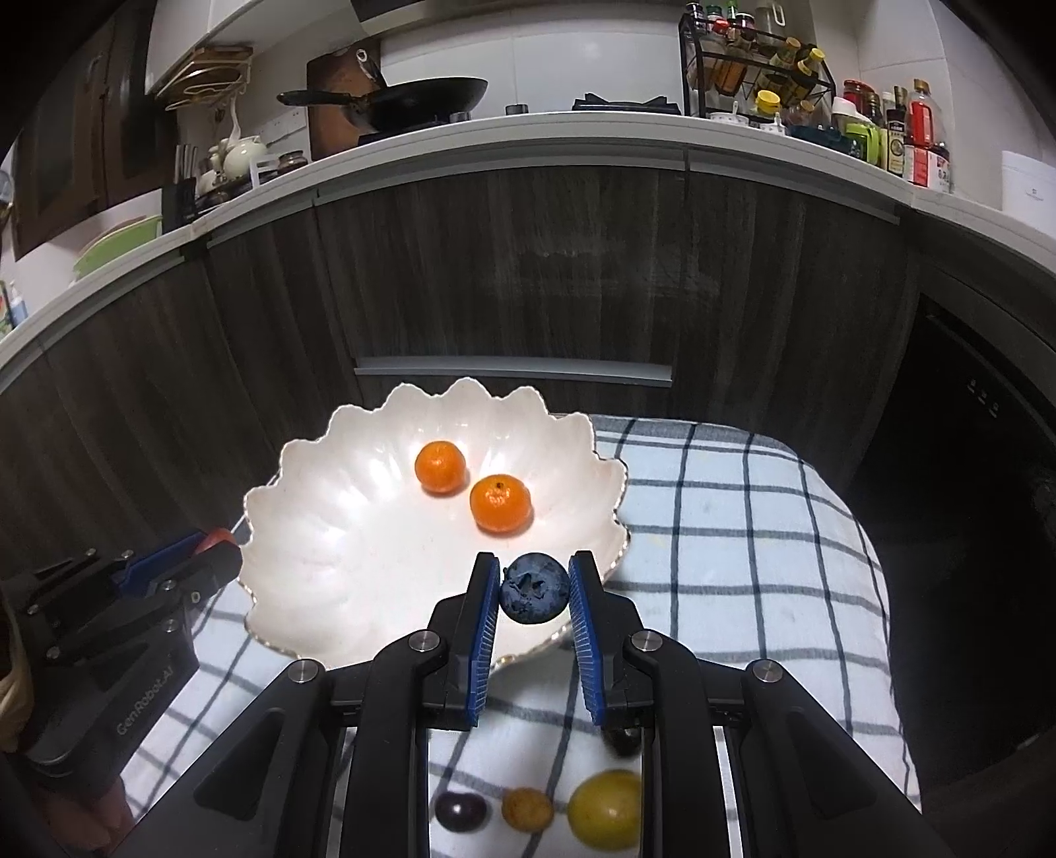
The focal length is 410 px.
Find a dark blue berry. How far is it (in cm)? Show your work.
Location: (533, 594)
Edges: (534, 552), (534, 624)
Apparent span = 624 - 552 = 72 px
Actual span ≈ 2.0 cm
Depth = focal length * actual span / apparent span = 410 * 2.0 / 72 = 11.4 cm
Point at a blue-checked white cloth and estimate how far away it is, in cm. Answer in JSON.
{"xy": [746, 561], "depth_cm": 27.3}
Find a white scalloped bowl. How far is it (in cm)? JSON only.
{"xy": [350, 558], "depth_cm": 29.6}
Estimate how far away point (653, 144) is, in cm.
39.9
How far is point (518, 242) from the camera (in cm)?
53.4
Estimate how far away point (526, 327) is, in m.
0.621
